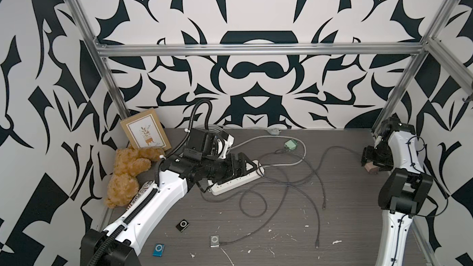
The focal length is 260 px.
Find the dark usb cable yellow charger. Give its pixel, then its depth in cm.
(290, 184), 103.0 cm
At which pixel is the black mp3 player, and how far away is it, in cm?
(183, 224), 92.1 cm
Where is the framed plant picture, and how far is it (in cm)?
(144, 129), 107.0 cm
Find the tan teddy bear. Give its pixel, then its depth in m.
(130, 163), 0.990 m
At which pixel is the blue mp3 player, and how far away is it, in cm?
(158, 249), 86.5 cm
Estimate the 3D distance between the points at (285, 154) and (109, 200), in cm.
72.7
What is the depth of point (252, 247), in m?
0.881
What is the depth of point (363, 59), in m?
0.995
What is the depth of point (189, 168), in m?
0.569
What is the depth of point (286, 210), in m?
0.974
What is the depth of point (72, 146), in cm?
84.2
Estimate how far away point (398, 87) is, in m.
1.066
